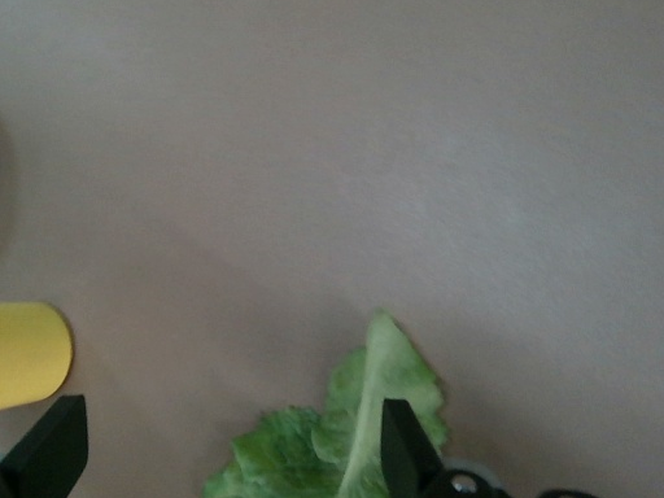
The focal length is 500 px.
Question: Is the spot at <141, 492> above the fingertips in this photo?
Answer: No

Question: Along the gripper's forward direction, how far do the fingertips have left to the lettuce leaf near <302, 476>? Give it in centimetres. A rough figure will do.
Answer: 7 cm

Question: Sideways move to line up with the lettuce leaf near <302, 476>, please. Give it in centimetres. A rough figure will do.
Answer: Right: 3 cm

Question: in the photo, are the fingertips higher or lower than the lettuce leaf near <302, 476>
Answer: Higher

